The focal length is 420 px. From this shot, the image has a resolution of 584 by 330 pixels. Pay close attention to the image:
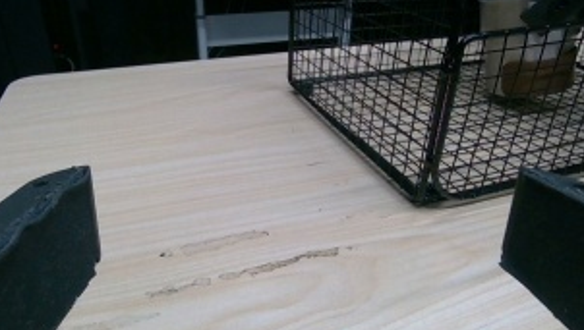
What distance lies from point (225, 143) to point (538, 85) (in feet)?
0.850

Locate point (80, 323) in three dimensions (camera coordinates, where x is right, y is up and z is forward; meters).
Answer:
(-0.089, -0.066, 0.171)

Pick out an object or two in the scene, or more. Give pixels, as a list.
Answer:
- steel cup (501, 24)
- black wire basket (443, 103)

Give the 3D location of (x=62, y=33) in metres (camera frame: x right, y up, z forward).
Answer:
(-0.827, 0.474, 1.440)

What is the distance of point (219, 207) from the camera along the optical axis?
0.798 feet

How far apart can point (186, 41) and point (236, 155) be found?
2.151 m

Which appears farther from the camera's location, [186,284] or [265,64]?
[265,64]

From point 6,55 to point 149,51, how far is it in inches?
38.65

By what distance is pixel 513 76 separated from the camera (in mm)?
352

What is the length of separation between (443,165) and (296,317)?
0.534 feet

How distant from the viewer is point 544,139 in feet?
0.983

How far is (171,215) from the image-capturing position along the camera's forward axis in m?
0.236

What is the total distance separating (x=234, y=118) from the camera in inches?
13.78

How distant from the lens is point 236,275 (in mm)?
199

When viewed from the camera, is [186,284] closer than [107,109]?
Yes

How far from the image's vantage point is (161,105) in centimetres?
37.1

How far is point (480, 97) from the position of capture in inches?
15.48

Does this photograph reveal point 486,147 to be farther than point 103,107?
No
